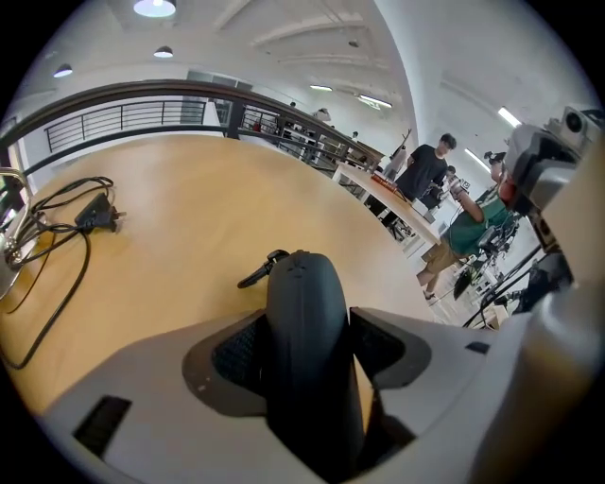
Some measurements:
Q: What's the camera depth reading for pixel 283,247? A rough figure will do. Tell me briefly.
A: 0.18 m, roughly.
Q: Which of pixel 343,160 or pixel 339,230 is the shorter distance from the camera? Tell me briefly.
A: Pixel 339,230 is in front.
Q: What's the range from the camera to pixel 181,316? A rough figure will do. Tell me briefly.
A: Maybe 0.08 m.
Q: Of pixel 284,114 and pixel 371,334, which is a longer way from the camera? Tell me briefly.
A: Pixel 284,114, it's more distant.
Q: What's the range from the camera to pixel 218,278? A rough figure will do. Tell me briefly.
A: Maybe 0.12 m.
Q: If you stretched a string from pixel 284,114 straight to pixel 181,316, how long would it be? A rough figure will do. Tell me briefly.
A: Somewhere around 1.15 m.
